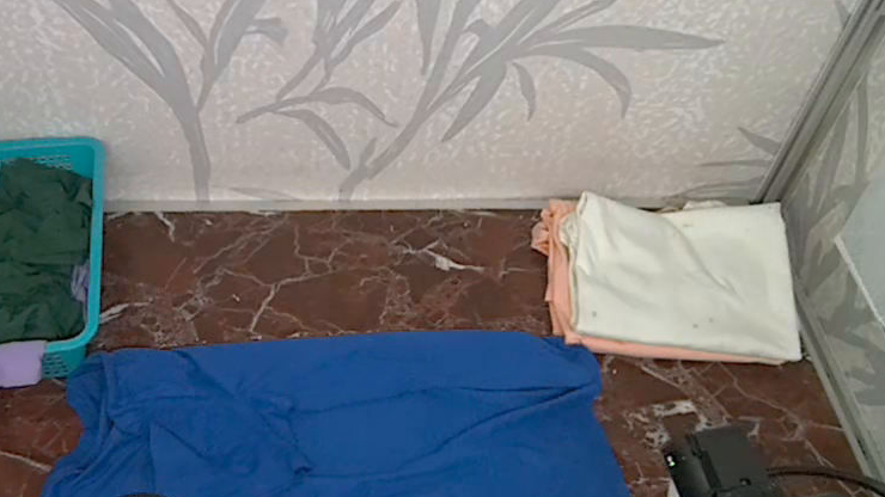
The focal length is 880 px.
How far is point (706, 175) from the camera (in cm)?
125.4
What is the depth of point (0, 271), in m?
1.075
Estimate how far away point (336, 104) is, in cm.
115.8
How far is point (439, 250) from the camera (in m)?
1.199
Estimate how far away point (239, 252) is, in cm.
120.1
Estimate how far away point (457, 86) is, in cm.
114.4
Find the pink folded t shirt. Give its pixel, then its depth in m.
(556, 224), 1.167 m
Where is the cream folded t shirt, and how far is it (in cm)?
(706, 281), 109.8 cm
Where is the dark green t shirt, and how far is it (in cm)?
(16, 257), 108.7 cm
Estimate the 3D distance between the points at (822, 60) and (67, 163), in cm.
98.5
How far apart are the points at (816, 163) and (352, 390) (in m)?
0.707
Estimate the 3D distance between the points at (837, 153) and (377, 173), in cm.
60.0
